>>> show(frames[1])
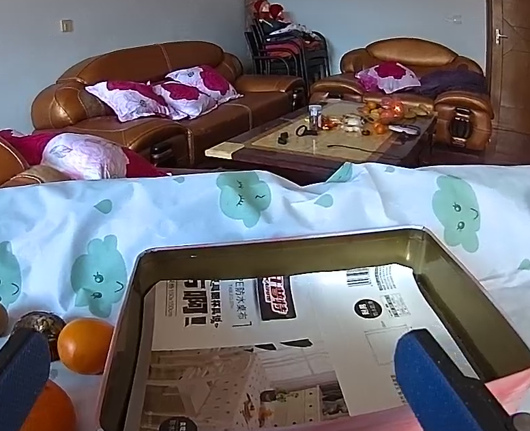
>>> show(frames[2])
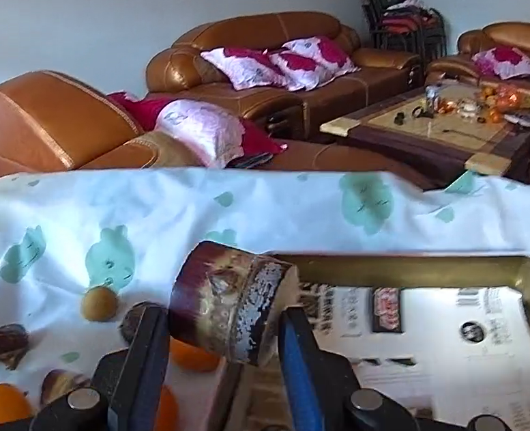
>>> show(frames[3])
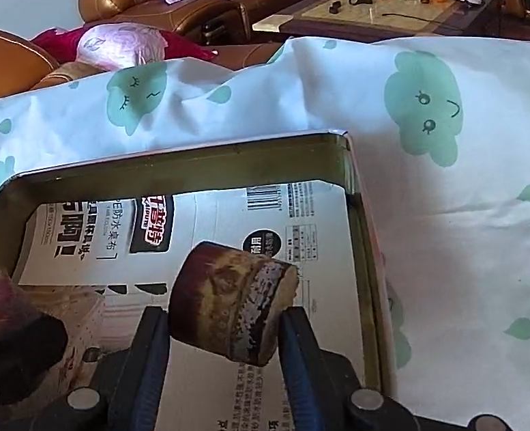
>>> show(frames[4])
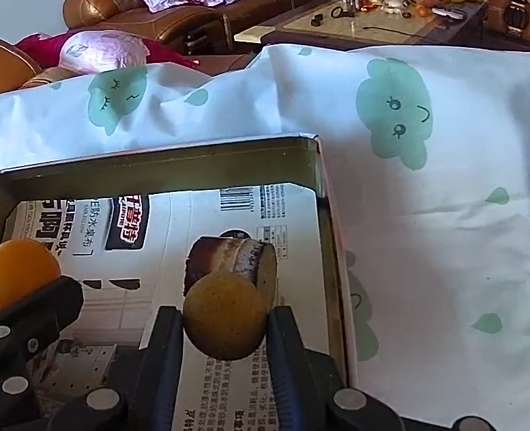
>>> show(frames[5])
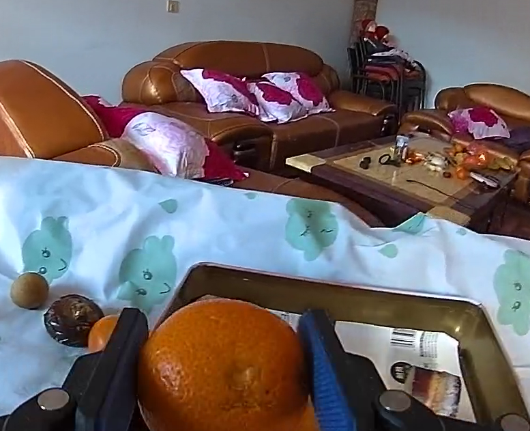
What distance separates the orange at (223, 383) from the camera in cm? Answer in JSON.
{"value_cm": 10}
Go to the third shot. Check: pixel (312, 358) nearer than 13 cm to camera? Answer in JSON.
{"value": true}
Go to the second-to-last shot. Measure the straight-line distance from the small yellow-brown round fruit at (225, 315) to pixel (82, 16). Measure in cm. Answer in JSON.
{"value_cm": 259}
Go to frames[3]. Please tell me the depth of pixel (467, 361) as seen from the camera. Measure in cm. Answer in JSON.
{"value_cm": 15}
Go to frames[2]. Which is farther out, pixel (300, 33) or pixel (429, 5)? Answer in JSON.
{"value": "pixel (429, 5)"}
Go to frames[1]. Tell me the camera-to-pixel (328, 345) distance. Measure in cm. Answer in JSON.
{"value_cm": 25}
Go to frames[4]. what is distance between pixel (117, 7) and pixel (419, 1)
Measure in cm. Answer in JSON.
{"value_cm": 165}
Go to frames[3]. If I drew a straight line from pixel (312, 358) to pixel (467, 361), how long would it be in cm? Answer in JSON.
{"value_cm": 9}
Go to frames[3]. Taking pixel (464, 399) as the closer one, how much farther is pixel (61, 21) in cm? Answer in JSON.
{"value_cm": 206}
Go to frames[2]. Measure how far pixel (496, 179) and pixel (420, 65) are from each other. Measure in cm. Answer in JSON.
{"value_cm": 357}
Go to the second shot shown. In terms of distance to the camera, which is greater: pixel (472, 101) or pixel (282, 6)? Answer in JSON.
{"value": "pixel (282, 6)"}
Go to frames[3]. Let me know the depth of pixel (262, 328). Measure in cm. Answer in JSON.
{"value_cm": 11}
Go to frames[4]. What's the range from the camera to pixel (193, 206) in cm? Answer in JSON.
{"value_cm": 23}
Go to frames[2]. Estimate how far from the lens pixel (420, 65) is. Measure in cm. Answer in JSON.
{"value_cm": 341}
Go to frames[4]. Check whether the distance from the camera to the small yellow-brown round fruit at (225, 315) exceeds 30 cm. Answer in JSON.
{"value": false}
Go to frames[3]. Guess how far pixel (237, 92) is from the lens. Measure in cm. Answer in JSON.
{"value_cm": 23}
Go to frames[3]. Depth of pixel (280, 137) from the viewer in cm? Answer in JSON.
{"value_cm": 20}
